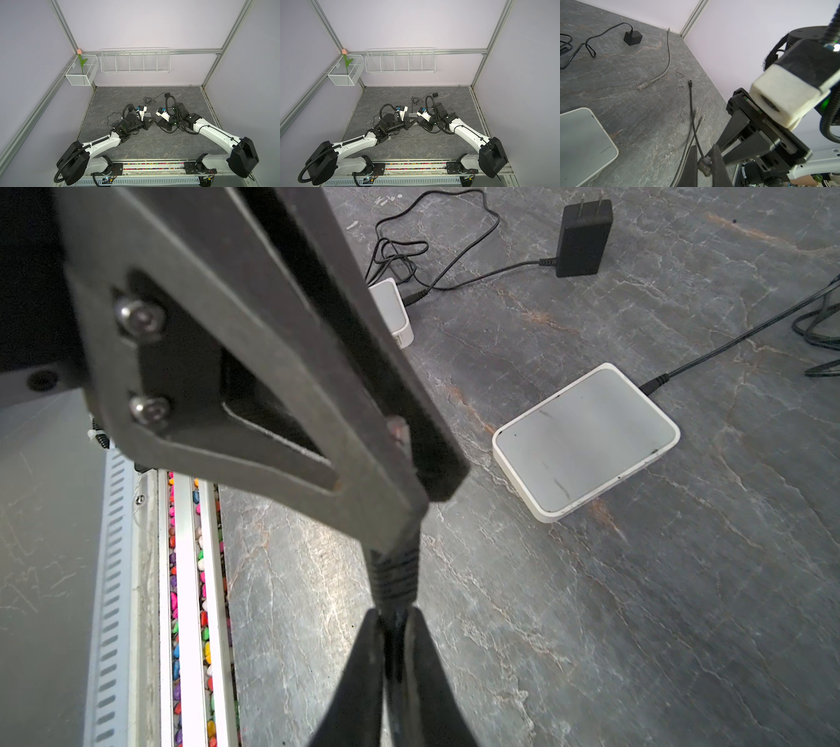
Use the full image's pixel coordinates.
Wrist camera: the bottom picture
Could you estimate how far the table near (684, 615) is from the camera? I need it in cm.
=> Roughly 19.9 centimeters from the viewpoint.
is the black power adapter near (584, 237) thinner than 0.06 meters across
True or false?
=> True
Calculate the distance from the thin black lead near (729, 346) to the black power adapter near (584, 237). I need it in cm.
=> Approximately 13.2 centimeters.
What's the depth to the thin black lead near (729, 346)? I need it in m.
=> About 0.243 meters.
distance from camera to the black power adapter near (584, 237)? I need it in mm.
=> 277 millimeters or so.
